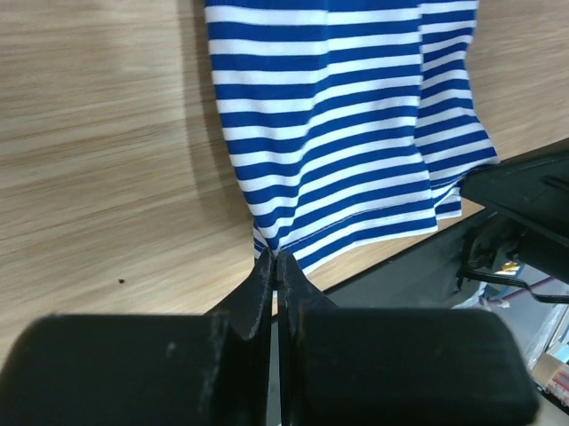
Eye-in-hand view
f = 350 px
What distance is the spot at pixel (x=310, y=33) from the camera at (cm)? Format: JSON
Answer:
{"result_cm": 12.7}
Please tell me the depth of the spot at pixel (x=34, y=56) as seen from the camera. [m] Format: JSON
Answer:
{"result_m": 0.104}
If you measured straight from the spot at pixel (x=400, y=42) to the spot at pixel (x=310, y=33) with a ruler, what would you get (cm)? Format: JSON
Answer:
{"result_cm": 5.4}
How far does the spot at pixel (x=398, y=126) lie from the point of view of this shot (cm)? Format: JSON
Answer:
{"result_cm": 17.1}
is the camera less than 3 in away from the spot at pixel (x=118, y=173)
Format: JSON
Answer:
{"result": false}
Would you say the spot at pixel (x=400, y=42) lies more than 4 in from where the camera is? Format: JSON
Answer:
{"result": true}
